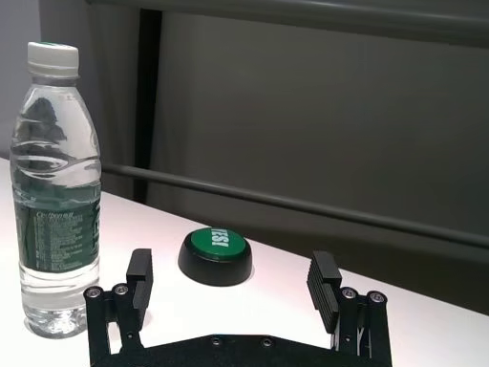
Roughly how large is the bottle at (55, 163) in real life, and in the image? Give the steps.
Physical size ≈ 21.5 cm
Opposite edges: (55, 44), (55, 336)
Size in pixels = 336 - 44 = 292 px
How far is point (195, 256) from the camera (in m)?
0.40
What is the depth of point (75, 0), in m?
0.62
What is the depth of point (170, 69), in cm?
86.7
